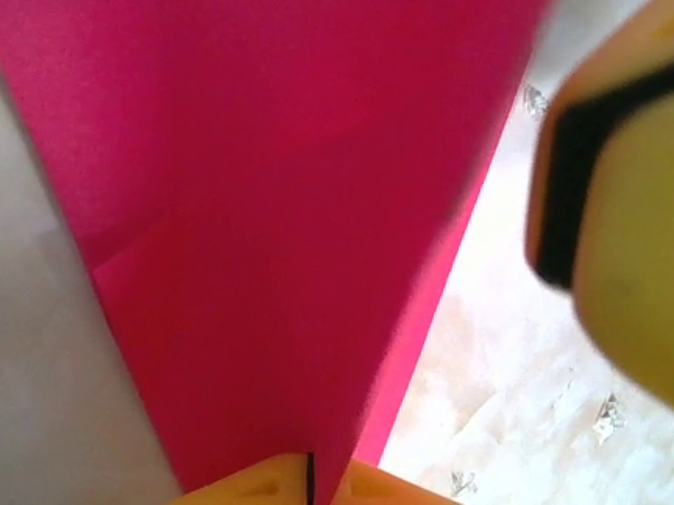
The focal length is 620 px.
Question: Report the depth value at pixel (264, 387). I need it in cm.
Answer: Approx. 9.2 centimeters

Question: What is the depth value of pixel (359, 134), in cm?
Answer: Approx. 9.7 centimeters

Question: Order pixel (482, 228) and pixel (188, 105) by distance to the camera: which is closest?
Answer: Pixel (188, 105)

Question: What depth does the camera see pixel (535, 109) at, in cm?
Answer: Approx. 12.7 centimeters

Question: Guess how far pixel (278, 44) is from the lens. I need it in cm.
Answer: Approx. 8.6 centimeters

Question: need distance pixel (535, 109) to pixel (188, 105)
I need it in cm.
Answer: Approx. 7.7 centimeters

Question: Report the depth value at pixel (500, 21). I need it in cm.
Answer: Approx. 11.1 centimeters

